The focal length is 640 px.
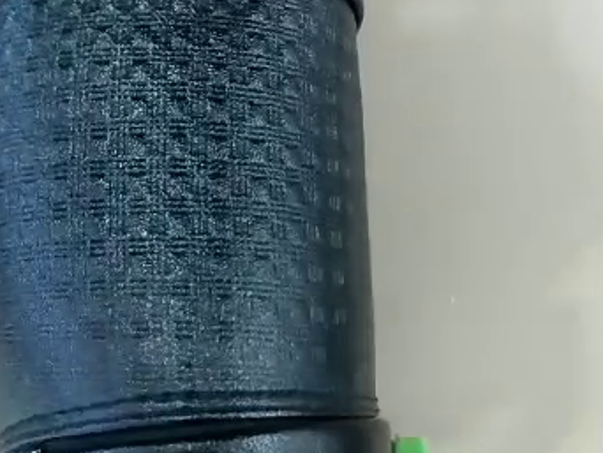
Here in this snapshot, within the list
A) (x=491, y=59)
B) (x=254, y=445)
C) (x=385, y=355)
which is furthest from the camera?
(x=385, y=355)

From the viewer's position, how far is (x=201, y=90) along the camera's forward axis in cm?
9.1

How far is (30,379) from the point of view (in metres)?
0.082

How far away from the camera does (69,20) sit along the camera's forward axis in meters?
0.088

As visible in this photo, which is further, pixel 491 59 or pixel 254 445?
pixel 491 59

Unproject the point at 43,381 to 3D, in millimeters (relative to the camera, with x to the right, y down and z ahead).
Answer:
(-36, 20, 81)

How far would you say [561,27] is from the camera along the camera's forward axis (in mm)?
143

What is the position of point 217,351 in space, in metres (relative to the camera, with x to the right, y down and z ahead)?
(-0.011, 0.016, 0.084)

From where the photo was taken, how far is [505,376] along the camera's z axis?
17.6 cm

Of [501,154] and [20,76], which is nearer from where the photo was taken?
[20,76]

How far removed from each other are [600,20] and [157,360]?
130 mm

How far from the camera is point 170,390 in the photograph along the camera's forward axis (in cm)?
8.0

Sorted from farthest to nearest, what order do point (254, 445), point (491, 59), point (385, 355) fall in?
point (385, 355), point (491, 59), point (254, 445)

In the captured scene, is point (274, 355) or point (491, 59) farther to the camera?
point (491, 59)

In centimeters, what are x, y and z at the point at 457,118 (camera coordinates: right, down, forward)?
(3.7, -2.7, 15.1)

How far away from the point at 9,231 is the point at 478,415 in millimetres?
144

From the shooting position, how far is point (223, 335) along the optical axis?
0.085 metres

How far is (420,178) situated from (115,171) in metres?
0.088

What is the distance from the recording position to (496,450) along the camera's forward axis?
0.608 feet

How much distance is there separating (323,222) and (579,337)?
0.111 meters

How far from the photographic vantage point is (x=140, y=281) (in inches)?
3.42

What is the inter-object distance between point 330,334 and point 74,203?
4.1 centimetres
